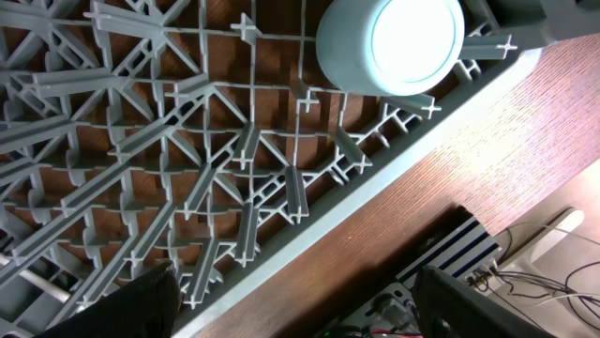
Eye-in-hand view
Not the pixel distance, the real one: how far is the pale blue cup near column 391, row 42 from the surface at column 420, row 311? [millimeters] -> Approx. 120 millimeters
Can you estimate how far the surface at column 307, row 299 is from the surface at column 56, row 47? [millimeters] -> Approx. 335 millimeters
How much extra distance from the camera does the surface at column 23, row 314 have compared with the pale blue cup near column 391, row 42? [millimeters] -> Approx. 122 millimeters
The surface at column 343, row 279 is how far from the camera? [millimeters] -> Approx. 345 millimeters
